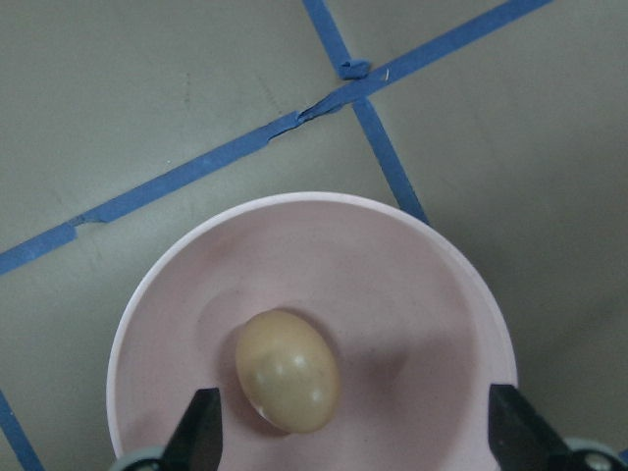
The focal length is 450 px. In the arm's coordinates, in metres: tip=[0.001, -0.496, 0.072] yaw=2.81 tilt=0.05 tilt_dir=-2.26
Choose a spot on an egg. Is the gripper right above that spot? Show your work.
Egg: at (288, 377)
Where the gripper would land: (339, 344)
Error right in the image ≈ -0.023 m
Error up in the image ≈ -0.004 m
Image right, in the arm's axes = (cos(yaw), sin(yaw)) = (cos(2.81), sin(2.81)) = (-0.946, 0.326)
Image up, in the arm's axes = (-sin(yaw), cos(yaw)) = (-0.326, -0.946)
Move = error right * image right + error up * image up = -0.023 * (-0.946, 0.326) + (-0.004) * (-0.326, -0.946) = (0.023, -0.004) m
Target = tip + move = (0.001, -0.496) + (0.023, -0.004) = (0.024, -0.500) m
Distance to move = sqrt(0.023^2 + (-0.004)^2) = 0.023 m
Lined up (within 0.02 m)? 0.023 >= 0.02, so no
